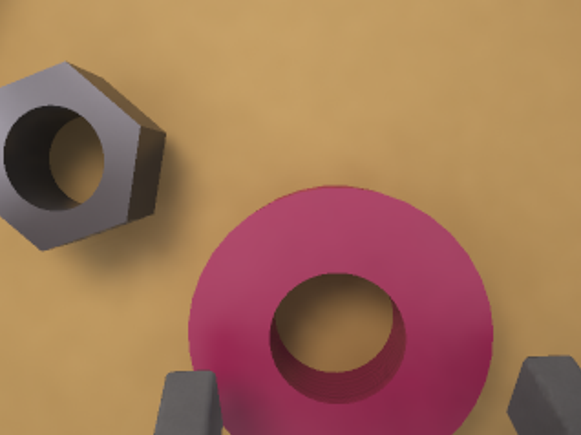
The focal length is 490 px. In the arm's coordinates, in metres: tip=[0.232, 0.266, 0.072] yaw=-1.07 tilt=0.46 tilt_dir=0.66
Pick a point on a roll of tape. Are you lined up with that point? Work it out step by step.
Roll of tape: at (364, 399)
Going straight down, the gripper lands at: (354, 342)
Error right in the image ~ 0.001 m
Error up in the image ~ -0.007 m
Image right, in the arm's axes = (cos(yaw), sin(yaw)) = (cos(-1.07), sin(-1.07)) = (0.480, -0.877)
Image up, in the arm's axes = (-sin(yaw), cos(yaw)) = (0.877, 0.480)
Move = error right * image right + error up * image up = 0.001 * (0.480, -0.877) + (-0.007) * (0.877, 0.480) = (-0.006, -0.004) m
New position = tip + move = (0.232, 0.266) + (-0.006, -0.004) = (0.226, 0.262) m
Distance to move = sqrt((-0.006)**2 + (-0.004)**2) = 0.007 m
Lined up (within 0.02 m)? 0.007 < 0.02, so yes
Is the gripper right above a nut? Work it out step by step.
Nut: at (26, 147)
Going straight down, the gripper lands at: (354, 342)
Error right in the image ~ -0.081 m
Error up in the image ~ 0.056 m
Image right, in the arm's axes = (cos(yaw), sin(yaw)) = (cos(-1.07), sin(-1.07)) = (0.480, -0.877)
Image up, in the arm's axes = (-sin(yaw), cos(yaw)) = (0.877, 0.480)
Move = error right * image right + error up * image up = -0.081 * (0.480, -0.877) + 0.056 * (0.877, 0.480) = (0.010, 0.098) m
New position = tip + move = (0.232, 0.266) + (0.010, 0.098) = (0.242, 0.364) m
Distance to move = sqrt(0.010**2 + 0.098**2) = 0.099 m
Lined up (within 0.02 m)? 0.099 >= 0.02, so no
